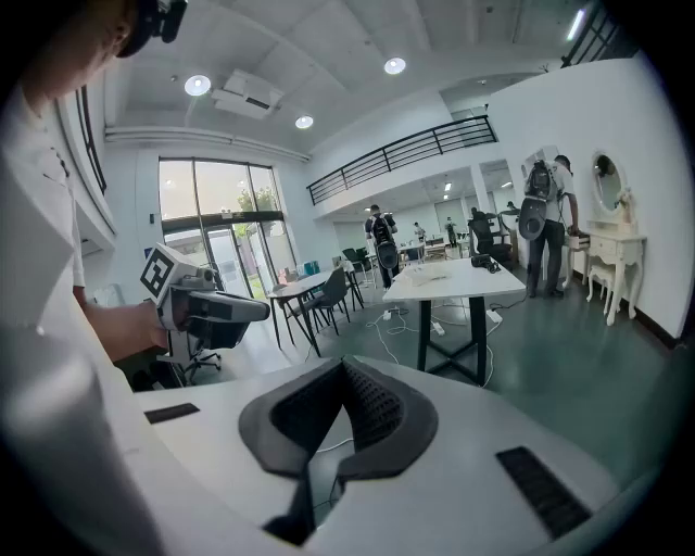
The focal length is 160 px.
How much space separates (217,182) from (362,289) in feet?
15.79

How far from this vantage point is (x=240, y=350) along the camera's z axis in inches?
85.19

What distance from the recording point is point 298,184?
5.55 m

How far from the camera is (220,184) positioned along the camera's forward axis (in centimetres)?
355.0

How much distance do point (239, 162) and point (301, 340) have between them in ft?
17.59

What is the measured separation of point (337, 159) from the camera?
197.96 inches

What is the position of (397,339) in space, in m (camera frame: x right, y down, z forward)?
(0.573, 0.697, 1.644)

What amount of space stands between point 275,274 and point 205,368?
3393 mm

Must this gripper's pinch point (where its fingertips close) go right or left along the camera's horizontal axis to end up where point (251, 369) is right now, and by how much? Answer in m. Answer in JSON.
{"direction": "left", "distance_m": 1.104}

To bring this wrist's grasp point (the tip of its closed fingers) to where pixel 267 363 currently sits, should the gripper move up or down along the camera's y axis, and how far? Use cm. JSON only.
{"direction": "down", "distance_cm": 102.2}

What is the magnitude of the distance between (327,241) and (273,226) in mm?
2289

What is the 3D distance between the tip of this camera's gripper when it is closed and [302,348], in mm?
2111

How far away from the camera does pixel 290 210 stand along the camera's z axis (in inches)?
205.23

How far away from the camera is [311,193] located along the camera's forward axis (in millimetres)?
5954

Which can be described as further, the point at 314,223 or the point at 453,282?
the point at 314,223

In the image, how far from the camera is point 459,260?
3.852ft

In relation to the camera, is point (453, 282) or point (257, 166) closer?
point (453, 282)

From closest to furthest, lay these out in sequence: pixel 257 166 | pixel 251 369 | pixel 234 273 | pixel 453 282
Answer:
pixel 453 282
pixel 251 369
pixel 234 273
pixel 257 166

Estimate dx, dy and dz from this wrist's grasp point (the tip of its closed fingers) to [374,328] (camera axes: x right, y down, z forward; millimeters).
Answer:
(381, 630, 1887)

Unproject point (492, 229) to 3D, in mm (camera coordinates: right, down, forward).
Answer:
(3153, -952, 2734)

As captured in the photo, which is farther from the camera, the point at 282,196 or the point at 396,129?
the point at 282,196

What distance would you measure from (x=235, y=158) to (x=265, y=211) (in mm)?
1883

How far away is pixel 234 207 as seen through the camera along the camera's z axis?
3.88 metres

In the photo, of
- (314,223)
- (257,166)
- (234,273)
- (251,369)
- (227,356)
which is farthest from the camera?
(314,223)

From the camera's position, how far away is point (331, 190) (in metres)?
5.41

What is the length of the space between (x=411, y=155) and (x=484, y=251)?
3.31m

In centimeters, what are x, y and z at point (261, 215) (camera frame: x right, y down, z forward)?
(-252.3, -178.4, 452.0)
